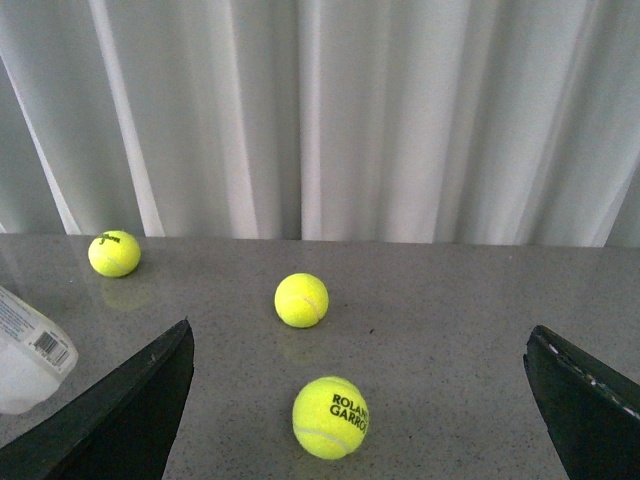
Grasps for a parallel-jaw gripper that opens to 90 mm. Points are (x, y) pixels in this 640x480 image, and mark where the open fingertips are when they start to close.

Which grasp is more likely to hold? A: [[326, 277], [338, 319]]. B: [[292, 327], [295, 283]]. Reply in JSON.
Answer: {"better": "B", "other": "slips"}

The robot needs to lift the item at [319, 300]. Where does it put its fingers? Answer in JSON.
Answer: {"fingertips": [[269, 301], [333, 300]]}

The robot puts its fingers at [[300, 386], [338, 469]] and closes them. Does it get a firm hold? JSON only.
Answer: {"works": true}

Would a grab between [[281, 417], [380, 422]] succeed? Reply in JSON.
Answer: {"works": true}

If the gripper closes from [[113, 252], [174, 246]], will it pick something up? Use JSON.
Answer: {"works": false, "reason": "finger_hits_object"}

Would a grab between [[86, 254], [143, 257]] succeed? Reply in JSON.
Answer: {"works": true}

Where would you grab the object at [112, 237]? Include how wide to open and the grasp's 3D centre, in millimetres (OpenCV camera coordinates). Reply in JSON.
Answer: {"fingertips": [[82, 263], [147, 247]], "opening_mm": 89, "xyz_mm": [-303, 16, 587]}

